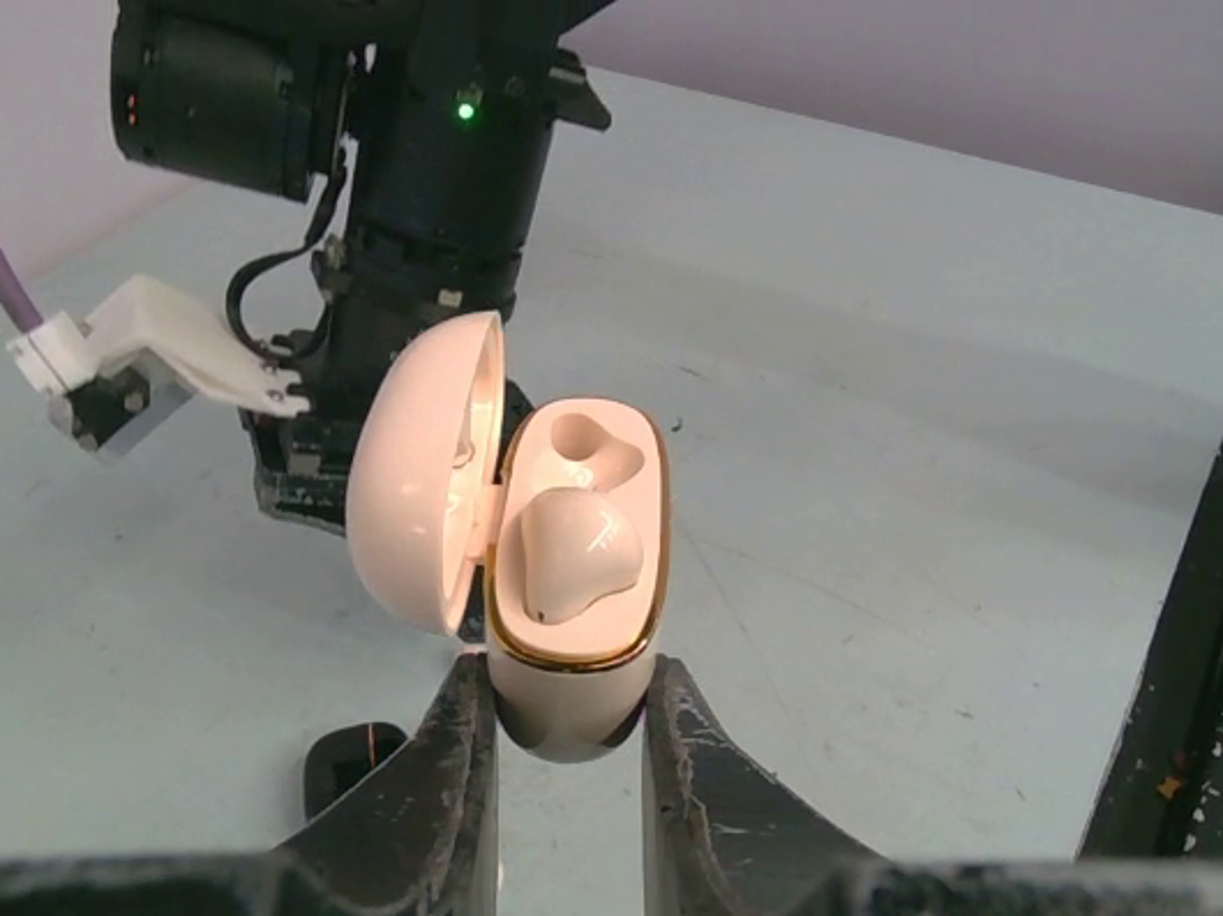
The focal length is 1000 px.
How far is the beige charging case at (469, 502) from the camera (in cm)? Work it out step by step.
Real size ≈ 4.2 cm
Opposite edges: (362, 430), (656, 629)
Size in pixels = sqrt((656 - 362)^2 + (629 - 430)^2) = 355 px
Distance from the camera = focal length * real size / size in pixels = 1000 * 4.2 / 355 = 11.8 cm
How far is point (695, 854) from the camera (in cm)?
7.6
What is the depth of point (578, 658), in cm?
11.5
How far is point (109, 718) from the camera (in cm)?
42.9
